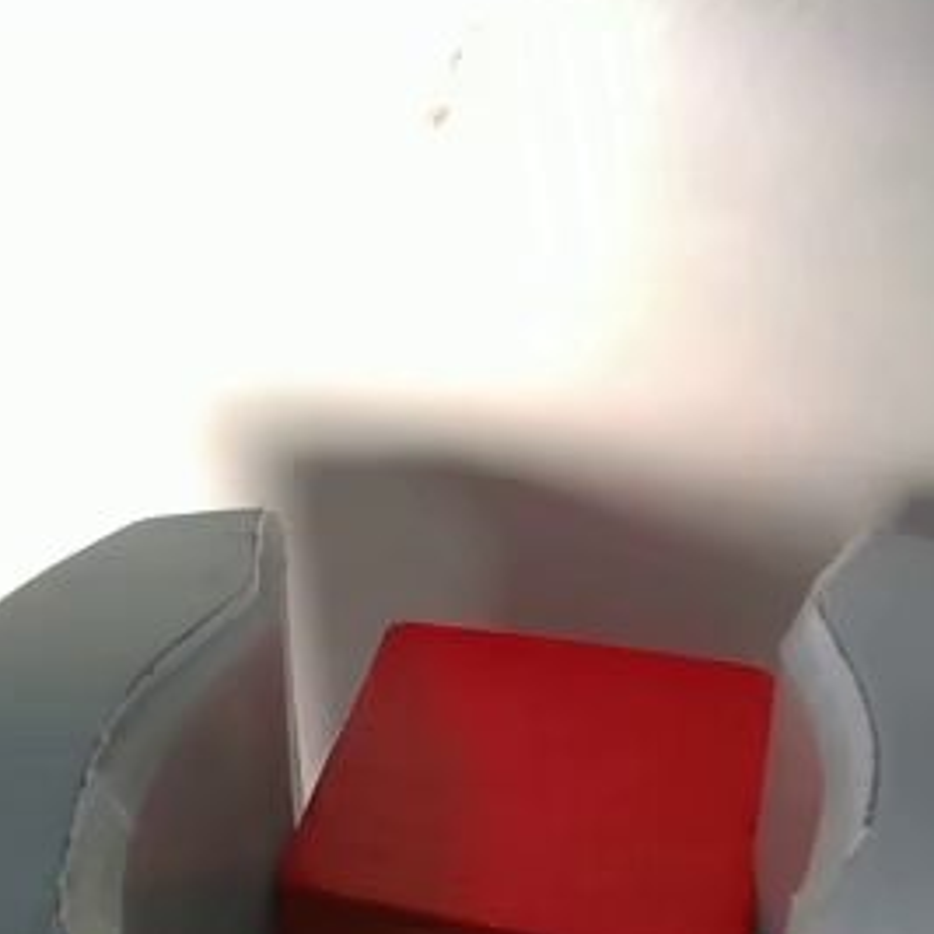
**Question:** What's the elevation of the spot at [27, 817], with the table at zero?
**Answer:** Measured up from the table, the spot at [27, 817] is at 7.6 cm.

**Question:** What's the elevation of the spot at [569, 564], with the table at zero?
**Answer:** Relative to the table, the height of the spot at [569, 564] is 0.0 cm.

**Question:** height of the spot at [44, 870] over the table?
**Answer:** Measured up from the table, the spot at [44, 870] is at 8.0 cm.

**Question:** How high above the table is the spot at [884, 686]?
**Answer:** Measured up from the table, the spot at [884, 686] is at 5.1 cm.

